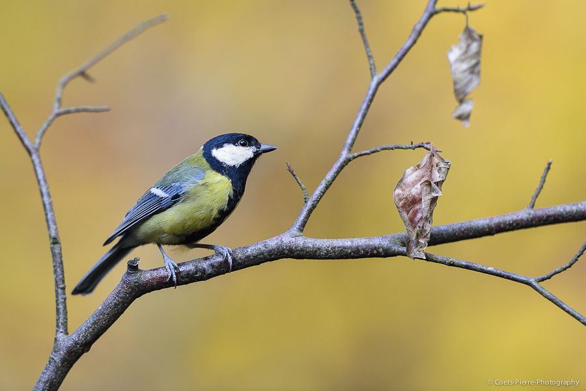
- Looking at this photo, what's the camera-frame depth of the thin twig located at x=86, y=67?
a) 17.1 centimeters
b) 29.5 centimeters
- b
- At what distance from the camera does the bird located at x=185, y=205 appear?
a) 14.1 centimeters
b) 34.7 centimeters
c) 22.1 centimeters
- b
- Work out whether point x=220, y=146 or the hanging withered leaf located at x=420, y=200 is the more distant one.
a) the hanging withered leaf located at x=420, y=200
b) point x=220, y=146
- b
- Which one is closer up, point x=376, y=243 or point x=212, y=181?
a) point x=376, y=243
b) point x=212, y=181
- a
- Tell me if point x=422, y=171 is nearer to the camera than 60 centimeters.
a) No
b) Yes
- b
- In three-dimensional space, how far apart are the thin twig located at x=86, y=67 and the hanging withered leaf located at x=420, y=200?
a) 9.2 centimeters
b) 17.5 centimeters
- b
